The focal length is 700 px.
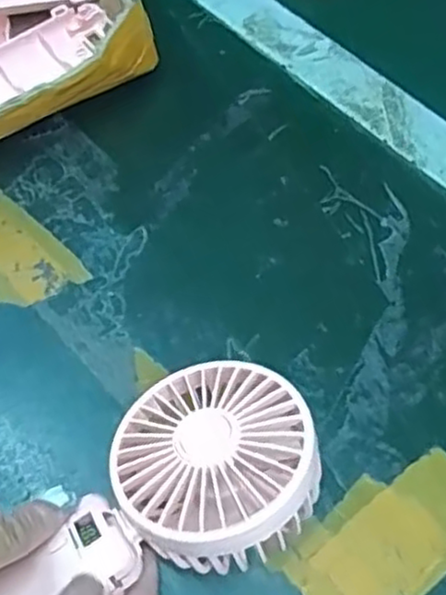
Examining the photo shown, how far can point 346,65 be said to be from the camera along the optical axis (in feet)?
1.490

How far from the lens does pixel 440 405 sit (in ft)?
1.212

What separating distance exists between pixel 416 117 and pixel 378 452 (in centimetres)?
21.3

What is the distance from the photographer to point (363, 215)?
1.358ft

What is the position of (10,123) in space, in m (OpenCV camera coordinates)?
(-0.115, -0.094, 0.366)

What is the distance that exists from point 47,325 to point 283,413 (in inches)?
5.52

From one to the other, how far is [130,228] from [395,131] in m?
0.178

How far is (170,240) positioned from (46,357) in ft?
0.313

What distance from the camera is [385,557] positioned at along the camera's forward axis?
1.106 feet

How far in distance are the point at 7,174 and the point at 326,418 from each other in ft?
0.748

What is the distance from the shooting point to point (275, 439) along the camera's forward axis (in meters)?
0.289

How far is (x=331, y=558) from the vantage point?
33.4cm

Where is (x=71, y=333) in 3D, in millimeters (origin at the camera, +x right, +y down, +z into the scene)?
(-80, 19, 367)

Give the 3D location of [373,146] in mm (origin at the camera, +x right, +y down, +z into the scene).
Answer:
(93, -94, 434)

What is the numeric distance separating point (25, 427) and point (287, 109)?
0.821 feet

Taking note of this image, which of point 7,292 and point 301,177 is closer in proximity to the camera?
point 7,292

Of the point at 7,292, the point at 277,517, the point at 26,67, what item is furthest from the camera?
the point at 26,67

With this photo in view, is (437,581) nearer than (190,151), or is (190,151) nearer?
(437,581)

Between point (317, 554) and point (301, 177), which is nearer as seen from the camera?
point (317, 554)

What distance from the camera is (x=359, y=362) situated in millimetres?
376

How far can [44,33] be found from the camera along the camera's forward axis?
41.4cm

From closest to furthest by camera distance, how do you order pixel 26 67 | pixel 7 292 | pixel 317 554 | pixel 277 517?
pixel 277 517
pixel 317 554
pixel 7 292
pixel 26 67

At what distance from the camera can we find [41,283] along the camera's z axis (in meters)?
0.378
